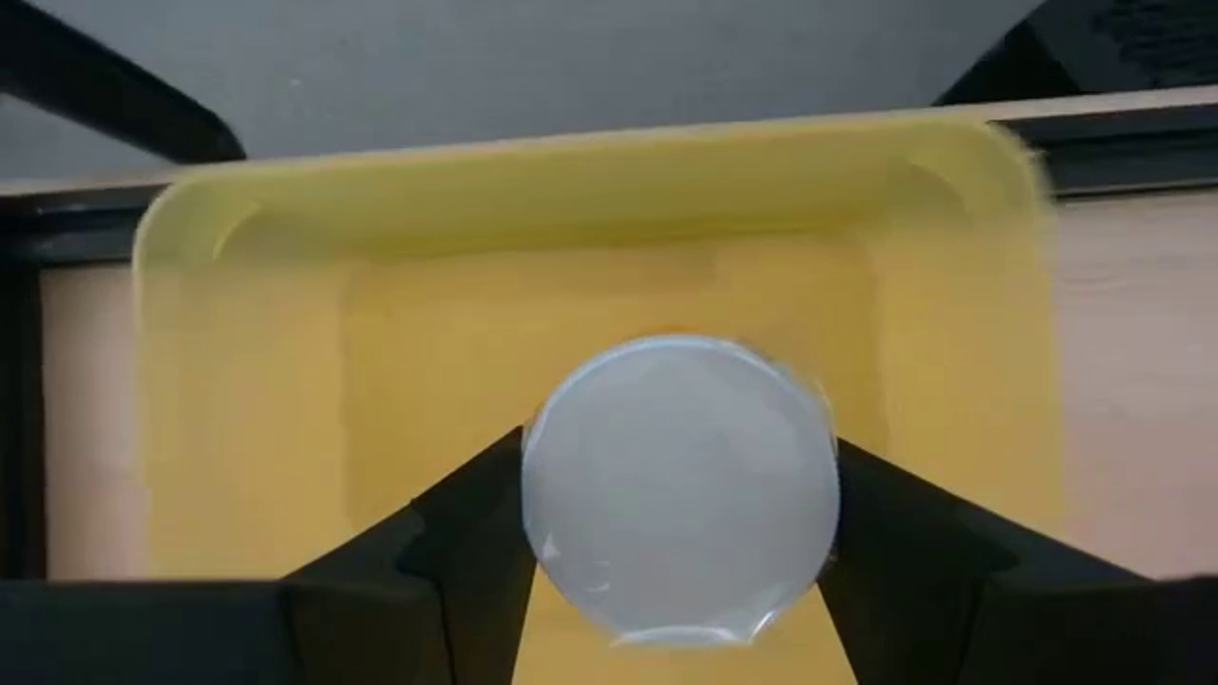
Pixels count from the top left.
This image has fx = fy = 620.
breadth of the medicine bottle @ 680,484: 1.7 inches
